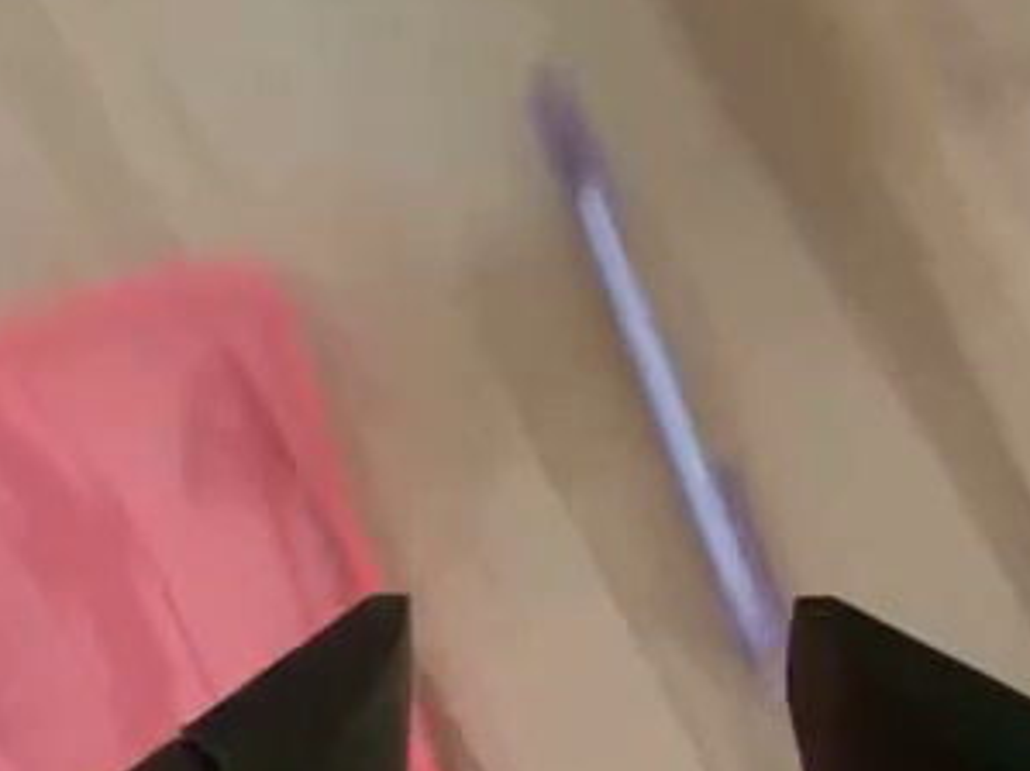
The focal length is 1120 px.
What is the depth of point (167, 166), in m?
0.227
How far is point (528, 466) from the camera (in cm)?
24.1
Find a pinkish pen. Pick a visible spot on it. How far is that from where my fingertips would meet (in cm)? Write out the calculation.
Where the fingertips would meet: at (613, 637), depth ≈ 10.9 cm
Pinkish pen: at (676, 428), depth ≈ 24.0 cm
Ahead = object depth − fingertip depth = 24.0 − 10.9 = 13.1 cm
Right of the fingertips ≈ 2.6 cm
Down from the fingertips ≈ -2.3 cm
Total distance = √(ahead² + right² + down²) = √(13.1² + 2.6² + (-2.3)²) = 13.6 cm
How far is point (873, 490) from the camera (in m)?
0.244
